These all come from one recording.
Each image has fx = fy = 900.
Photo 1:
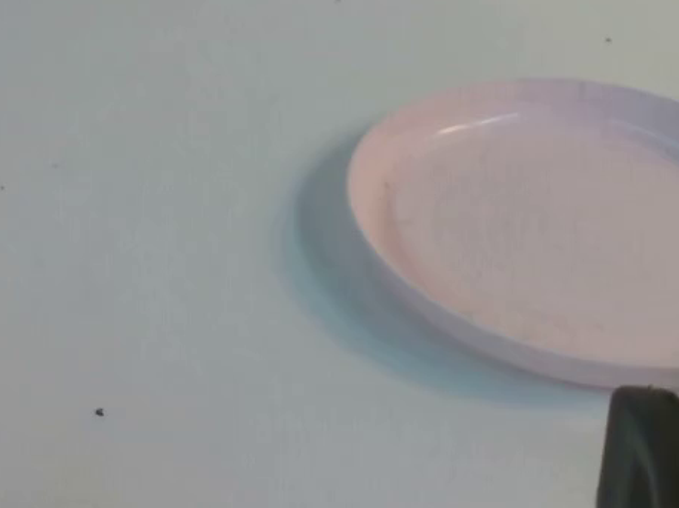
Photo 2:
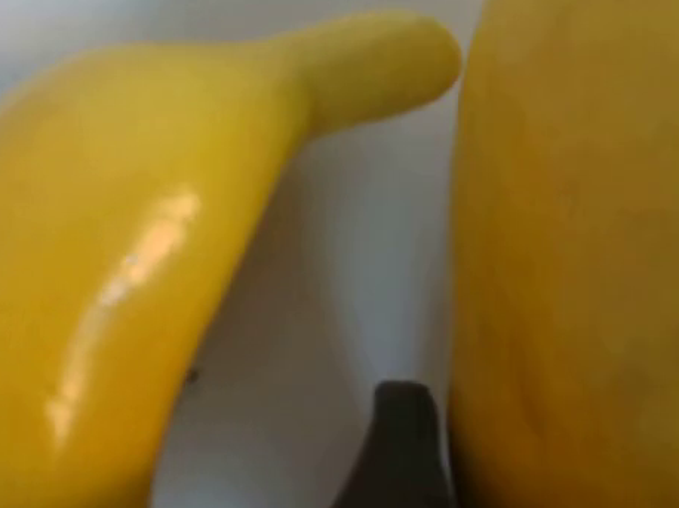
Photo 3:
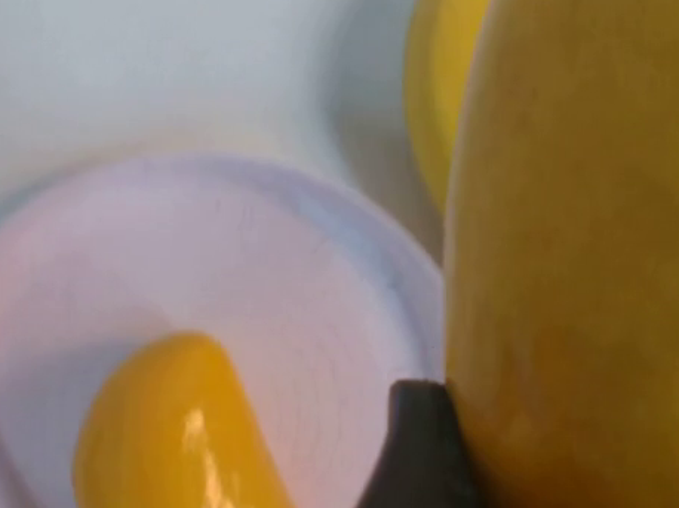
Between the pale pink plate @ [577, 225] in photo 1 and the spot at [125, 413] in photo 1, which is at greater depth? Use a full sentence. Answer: Of the pale pink plate @ [577, 225] in photo 1 and the spot at [125, 413] in photo 1, the camera is farther from the pale pink plate @ [577, 225] in photo 1.
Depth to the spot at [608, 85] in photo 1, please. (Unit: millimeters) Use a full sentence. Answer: From where the picture was taken, the spot at [608, 85] in photo 1 is about 414 mm away.
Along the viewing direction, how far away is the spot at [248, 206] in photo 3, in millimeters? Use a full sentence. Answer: In camera coordinates, the spot at [248, 206] in photo 3 has a depth of 301 mm.
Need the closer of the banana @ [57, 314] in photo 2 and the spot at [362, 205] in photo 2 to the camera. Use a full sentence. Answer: Looking at the banana @ [57, 314] in photo 2 and the spot at [362, 205] in photo 2, what sits nearer the lens is the banana @ [57, 314] in photo 2.
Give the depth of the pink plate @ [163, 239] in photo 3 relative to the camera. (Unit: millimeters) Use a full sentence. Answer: The camera depth at the pink plate @ [163, 239] in photo 3 is 302 mm.
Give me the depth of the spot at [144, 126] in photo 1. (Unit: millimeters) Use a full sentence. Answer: The estimated depth of the spot at [144, 126] in photo 1 from the camera is 408 mm.
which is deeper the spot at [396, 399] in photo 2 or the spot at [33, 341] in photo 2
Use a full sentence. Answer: Between the spot at [396, 399] in photo 2 and the spot at [33, 341] in photo 2, the one lying at greater depth is the spot at [396, 399] in photo 2.
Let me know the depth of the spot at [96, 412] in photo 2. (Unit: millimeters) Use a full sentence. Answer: Judging by eye, the spot at [96, 412] in photo 2 is 85 mm from the camera.
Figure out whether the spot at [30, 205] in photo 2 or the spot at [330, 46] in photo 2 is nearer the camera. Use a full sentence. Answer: Of the two, the spot at [330, 46] in photo 2 and the spot at [30, 205] in photo 2, the one nearest the camera is the spot at [30, 205] in photo 2.
